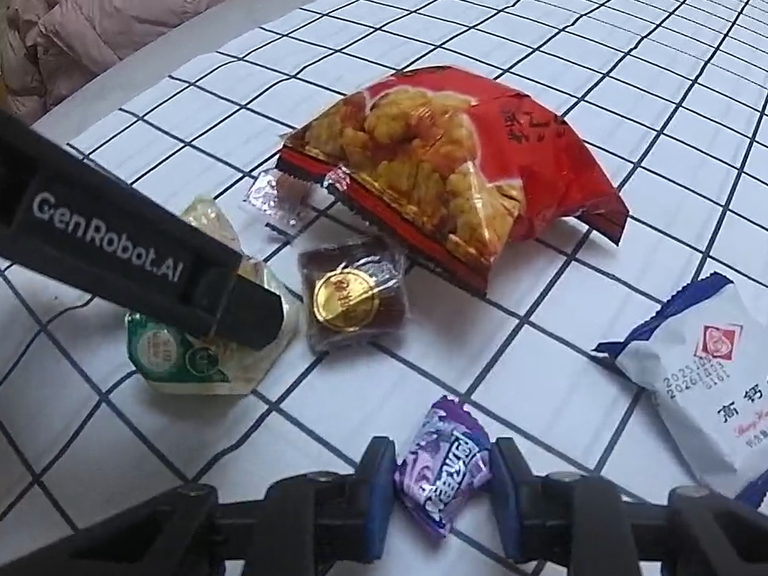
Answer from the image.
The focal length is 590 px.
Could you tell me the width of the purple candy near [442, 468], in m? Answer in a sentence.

The true width of the purple candy near [442, 468] is 0.021 m.

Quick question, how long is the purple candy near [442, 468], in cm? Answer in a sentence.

Along its longest axis, the purple candy near [442, 468] measures 2.9 cm.

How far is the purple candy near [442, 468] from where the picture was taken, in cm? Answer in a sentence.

Along the camera's viewing axis, the purple candy near [442, 468] is 14.0 cm out.

